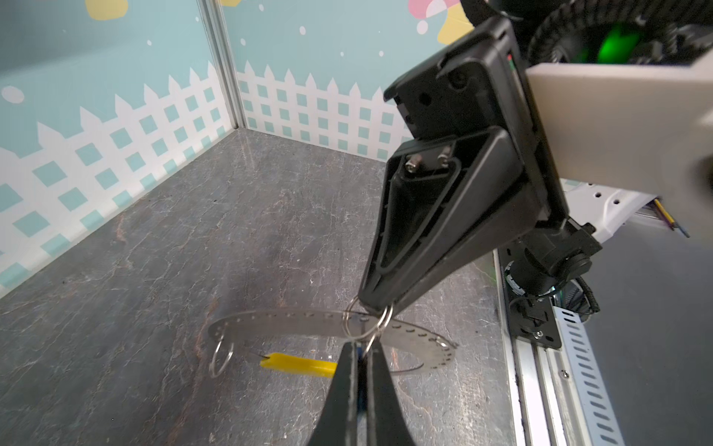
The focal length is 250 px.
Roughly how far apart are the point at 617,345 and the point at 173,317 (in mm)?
654

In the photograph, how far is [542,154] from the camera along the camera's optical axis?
113 millimetres

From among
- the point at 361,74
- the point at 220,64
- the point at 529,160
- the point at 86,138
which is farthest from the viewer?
the point at 220,64

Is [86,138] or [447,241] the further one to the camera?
[86,138]

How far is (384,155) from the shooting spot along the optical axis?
2.343ft

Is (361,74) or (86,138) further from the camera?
(361,74)

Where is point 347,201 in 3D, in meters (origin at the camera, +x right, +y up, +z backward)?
(-0.031, 0.029, -0.548)

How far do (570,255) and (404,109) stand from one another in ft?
1.082

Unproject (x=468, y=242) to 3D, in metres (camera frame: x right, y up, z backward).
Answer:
(0.043, -0.010, -0.099)

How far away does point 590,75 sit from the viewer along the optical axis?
0.084 m

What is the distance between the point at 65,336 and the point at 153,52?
0.491m

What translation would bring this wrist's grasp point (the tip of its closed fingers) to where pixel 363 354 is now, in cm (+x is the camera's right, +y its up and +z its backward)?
(0.2, 0.5, 0.6)

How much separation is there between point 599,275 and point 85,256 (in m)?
0.894

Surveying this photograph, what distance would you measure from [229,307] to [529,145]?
404 mm

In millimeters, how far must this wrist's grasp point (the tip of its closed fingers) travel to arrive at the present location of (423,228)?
53

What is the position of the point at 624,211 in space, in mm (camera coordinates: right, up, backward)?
(320, 4, -303)

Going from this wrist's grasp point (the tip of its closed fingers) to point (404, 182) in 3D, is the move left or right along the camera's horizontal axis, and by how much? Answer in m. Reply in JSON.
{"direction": "right", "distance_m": 0.024}

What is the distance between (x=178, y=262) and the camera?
411mm

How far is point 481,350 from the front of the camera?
35.5 cm

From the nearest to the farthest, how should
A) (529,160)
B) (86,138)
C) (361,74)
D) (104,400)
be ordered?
(529,160) → (104,400) → (86,138) → (361,74)

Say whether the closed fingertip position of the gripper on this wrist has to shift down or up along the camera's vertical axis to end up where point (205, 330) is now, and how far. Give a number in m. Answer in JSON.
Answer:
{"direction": "down", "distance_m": 0.097}

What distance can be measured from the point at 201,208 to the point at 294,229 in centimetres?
19.7

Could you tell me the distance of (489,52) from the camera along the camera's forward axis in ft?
0.284

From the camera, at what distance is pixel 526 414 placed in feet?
1.016

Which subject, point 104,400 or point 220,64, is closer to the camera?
point 104,400

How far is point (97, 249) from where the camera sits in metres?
0.414

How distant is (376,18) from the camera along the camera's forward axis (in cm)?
52.1
